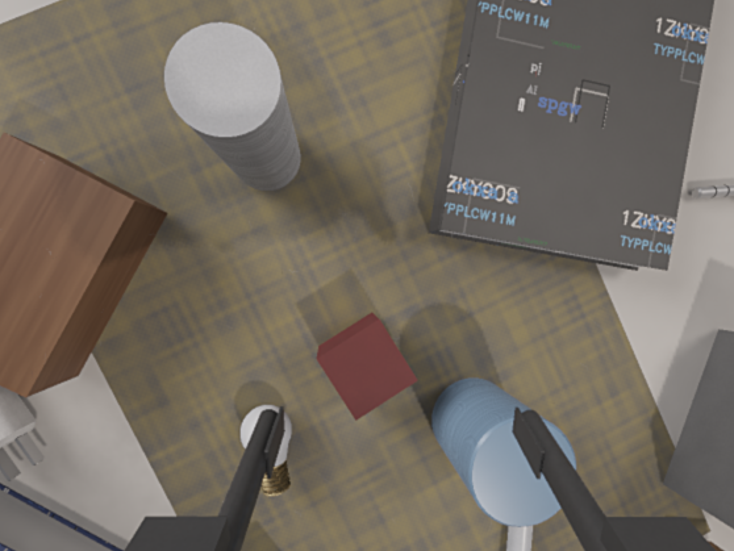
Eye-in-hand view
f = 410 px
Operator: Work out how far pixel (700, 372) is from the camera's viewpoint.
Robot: 23.3cm
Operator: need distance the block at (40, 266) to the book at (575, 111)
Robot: 24.9cm
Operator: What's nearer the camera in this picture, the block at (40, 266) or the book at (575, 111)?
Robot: the block
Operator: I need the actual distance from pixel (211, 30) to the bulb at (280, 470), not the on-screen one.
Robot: 18.1cm
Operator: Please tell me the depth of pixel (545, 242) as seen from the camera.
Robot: 20.2cm
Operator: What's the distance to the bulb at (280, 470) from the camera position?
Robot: 19.6cm
